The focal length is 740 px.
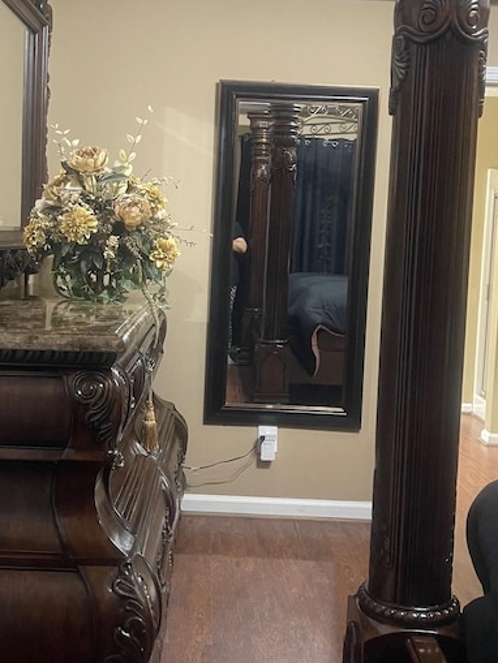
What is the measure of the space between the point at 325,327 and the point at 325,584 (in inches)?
44.4

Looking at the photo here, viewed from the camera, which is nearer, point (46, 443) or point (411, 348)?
point (411, 348)

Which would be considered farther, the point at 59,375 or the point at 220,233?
the point at 220,233

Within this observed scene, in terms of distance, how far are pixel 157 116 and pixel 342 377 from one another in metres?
1.45

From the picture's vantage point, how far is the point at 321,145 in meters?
3.27

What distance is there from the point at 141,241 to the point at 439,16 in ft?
3.83

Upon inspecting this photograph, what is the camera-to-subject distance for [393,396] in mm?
1375

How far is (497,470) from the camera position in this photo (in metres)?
4.38

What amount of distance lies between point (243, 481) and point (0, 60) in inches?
83.3

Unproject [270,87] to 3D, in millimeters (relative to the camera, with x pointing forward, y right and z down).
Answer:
(3200, 94, -1074)

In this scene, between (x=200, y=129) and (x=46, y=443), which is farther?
(x=200, y=129)

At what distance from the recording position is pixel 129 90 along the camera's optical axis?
319 centimetres

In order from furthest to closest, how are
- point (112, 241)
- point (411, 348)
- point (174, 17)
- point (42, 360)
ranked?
point (174, 17)
point (112, 241)
point (42, 360)
point (411, 348)

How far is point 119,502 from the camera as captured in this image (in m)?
1.86

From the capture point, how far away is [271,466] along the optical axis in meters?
3.50

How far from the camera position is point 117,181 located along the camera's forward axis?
2.20 metres

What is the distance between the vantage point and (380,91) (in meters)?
3.26

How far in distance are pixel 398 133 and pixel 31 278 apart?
84.1 inches

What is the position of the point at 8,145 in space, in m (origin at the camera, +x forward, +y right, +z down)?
(2.48, -0.83, -0.64)

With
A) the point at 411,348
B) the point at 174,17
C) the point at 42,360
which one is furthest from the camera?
the point at 174,17

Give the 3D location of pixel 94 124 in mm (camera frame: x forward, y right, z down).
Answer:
(3209, -687, -922)

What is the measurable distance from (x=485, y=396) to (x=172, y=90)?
328 centimetres

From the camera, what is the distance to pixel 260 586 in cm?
279
